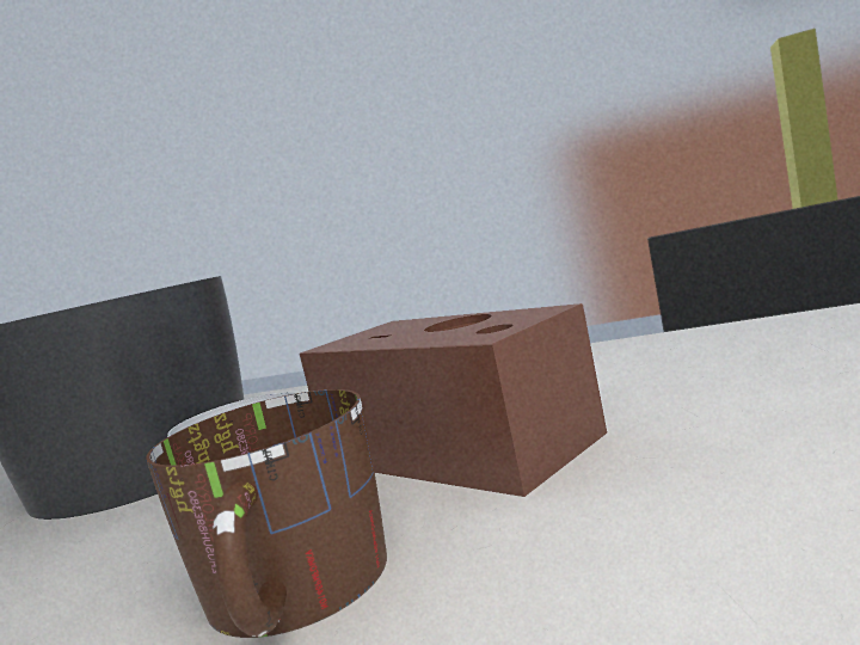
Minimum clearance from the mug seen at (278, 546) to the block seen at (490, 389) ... 5 centimeters
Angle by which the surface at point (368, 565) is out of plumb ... 6°
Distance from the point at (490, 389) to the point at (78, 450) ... 29 centimeters
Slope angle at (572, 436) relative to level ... 90°
